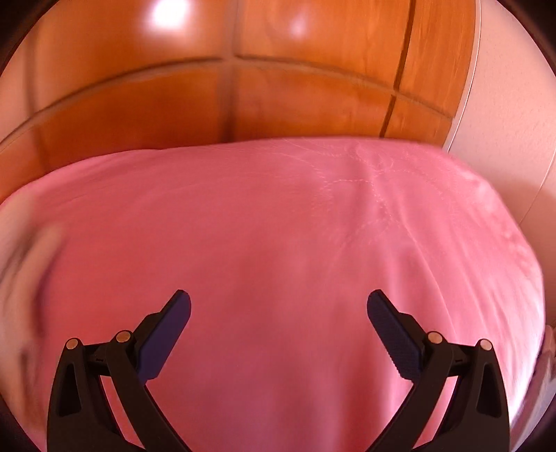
[request] Compute the depth of the spot at pixel (182, 220) in camera coordinates. Use centimetres.
[reply] Approximately 16.4 centimeters
[request] Tell me which of the spot at pixel (364, 340) and the spot at pixel (244, 72) is more distant from the lens.
[reply] The spot at pixel (244, 72)
[request] Which is the far one, the spot at pixel (145, 305) or the spot at pixel (131, 227)?
[reply] The spot at pixel (131, 227)
[request] For this image, determine the depth of the spot at pixel (263, 192). Use centimetres.
[reply] Approximately 20.1 centimeters
[request] Tell me how far into the scene the spot at pixel (277, 275) sits, measured from the camera. Use centimetres.
[reply] Approximately 13.9 centimeters
